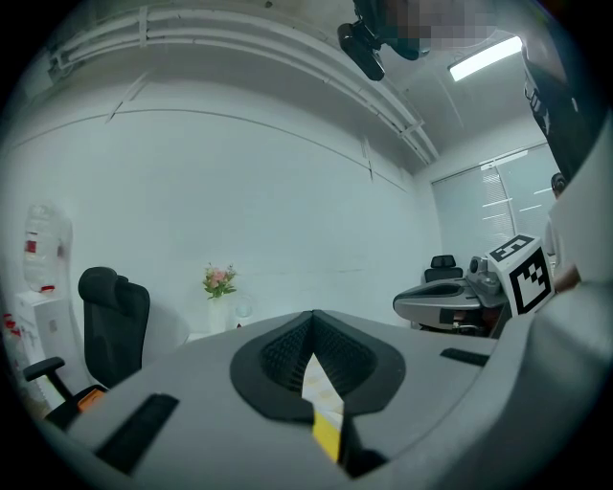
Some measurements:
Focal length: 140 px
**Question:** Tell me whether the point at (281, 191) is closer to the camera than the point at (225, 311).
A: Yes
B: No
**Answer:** B: No

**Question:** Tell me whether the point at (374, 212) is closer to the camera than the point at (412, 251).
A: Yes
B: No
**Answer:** A: Yes

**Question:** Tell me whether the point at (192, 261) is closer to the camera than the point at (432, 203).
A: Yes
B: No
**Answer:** A: Yes

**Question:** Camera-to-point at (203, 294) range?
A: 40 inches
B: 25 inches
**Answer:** B: 25 inches

